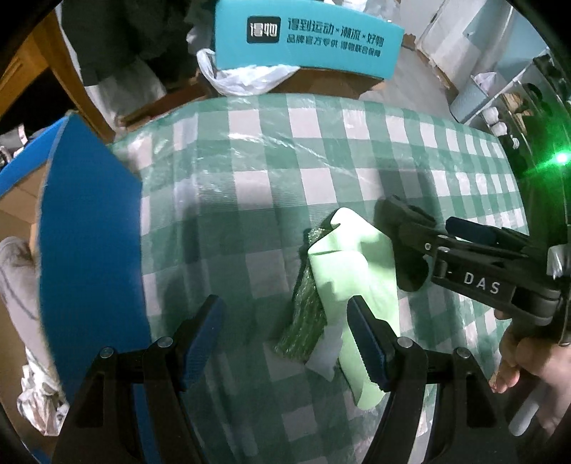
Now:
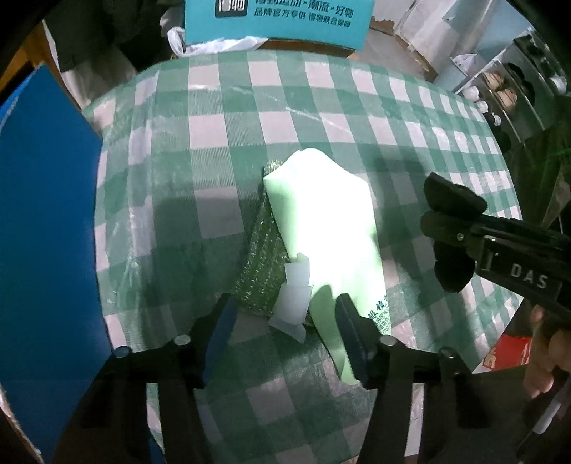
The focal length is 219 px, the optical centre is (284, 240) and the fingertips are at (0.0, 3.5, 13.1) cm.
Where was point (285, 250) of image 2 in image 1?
[323, 310]
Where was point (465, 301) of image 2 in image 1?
[467, 339]
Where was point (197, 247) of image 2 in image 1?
[249, 305]
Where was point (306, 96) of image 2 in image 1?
[344, 149]
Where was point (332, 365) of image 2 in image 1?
[351, 395]
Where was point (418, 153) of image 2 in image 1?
[441, 202]
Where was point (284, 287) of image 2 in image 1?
[320, 338]
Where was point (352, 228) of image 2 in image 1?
[378, 283]
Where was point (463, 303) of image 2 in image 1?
[465, 341]
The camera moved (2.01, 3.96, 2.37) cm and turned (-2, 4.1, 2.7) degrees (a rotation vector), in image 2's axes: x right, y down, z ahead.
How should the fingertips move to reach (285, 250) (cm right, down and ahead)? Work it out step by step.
Match in image 1: (323, 310)
Lens distortion: too large to triangulate
Depth by eye ≈ 13.5 cm
Right of the camera = (x − centre x) × depth ÷ focal length = (285 − 284) × 13.5 ÷ 219 = 0.1 cm
Down from the camera = (y − centre y) × depth ÷ focal length = (250 − 240) × 13.5 ÷ 219 = 0.6 cm
From the fingertips = (right, down, depth) − fingertips = (0.1, 0.6, 13.5) − (0.0, 3.5, 13.1) = (0.1, -2.9, 0.4) cm
Is that point where the fingertips would close? no
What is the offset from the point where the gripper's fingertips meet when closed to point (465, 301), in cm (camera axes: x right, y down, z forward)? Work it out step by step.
Match in image 1: (467, 339)
Lens distortion: too large to triangulate
Depth by eye ≈ 17.8 cm
Right of the camera ≈ 20.6 cm
Down from the camera ≈ 6.9 cm
From the fingertips = (right, down, depth) − fingertips = (20.6, 6.9, 17.8) − (0.0, 3.5, 13.1) = (20.6, 3.4, 4.7) cm
Is that point where the fingertips would close? no
